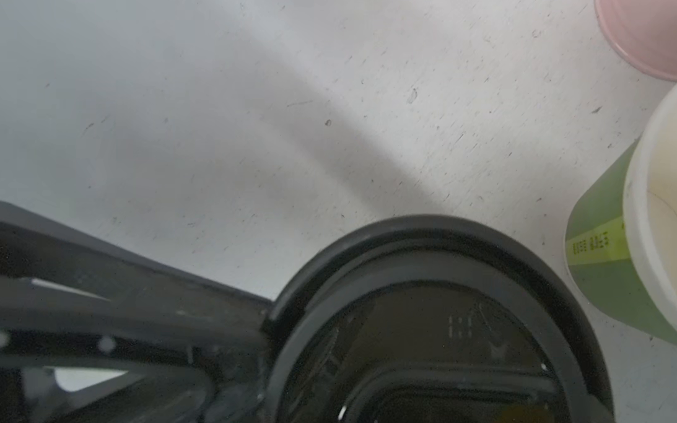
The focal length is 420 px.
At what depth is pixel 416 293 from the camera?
84mm

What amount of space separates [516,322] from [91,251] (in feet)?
0.326

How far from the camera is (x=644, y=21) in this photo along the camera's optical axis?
174 mm

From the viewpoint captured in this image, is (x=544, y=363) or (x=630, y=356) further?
(x=630, y=356)

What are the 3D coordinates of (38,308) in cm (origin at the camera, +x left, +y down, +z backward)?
(5.3, 1.6, -8.4)

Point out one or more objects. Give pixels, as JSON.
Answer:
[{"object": "black lid", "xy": [435, 350]}]

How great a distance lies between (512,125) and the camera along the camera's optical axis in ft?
0.659

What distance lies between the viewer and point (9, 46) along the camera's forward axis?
25.5cm

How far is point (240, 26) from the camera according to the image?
0.767 ft

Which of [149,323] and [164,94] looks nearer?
[149,323]

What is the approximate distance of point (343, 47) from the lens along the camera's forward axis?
8.73 inches

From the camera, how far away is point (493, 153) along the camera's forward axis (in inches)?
7.90

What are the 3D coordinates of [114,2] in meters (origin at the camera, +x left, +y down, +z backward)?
(0.126, -0.112, -0.249)

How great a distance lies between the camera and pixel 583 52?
20.0cm

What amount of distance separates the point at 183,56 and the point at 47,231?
15.5 centimetres

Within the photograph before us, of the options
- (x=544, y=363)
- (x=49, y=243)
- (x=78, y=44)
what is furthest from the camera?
(x=78, y=44)

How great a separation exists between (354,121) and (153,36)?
12.4 cm

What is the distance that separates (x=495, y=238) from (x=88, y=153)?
223 mm
